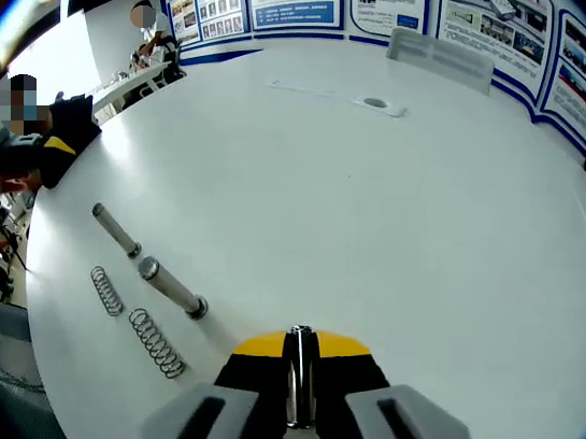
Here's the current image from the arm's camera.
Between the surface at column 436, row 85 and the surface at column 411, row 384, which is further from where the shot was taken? the surface at column 436, row 85
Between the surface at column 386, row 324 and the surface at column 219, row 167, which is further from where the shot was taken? the surface at column 219, row 167
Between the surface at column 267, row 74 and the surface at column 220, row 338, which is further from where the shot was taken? the surface at column 267, row 74
